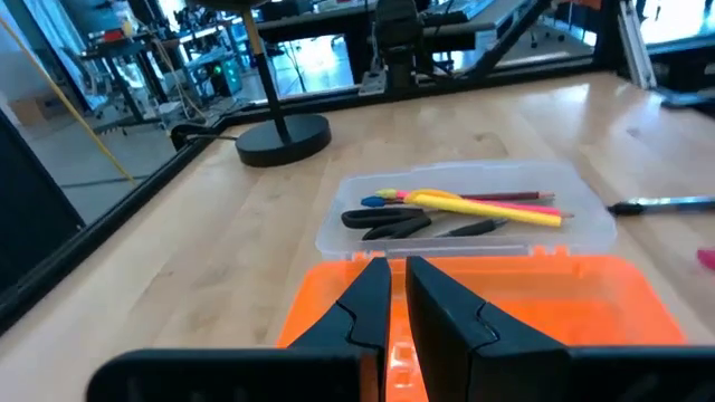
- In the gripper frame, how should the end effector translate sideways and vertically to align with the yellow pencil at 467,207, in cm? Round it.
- 8 cm right; 6 cm down
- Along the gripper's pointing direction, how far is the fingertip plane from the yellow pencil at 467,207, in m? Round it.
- 0.21 m
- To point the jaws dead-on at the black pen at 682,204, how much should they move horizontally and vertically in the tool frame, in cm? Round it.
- 25 cm right; 5 cm down
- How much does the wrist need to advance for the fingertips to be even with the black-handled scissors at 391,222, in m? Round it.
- 0.21 m
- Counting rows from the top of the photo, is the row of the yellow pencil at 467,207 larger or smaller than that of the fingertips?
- smaller
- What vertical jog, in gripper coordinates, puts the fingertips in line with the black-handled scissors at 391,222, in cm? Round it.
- 7 cm down
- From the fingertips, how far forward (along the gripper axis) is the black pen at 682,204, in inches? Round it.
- 7 in
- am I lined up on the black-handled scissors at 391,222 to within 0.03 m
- no
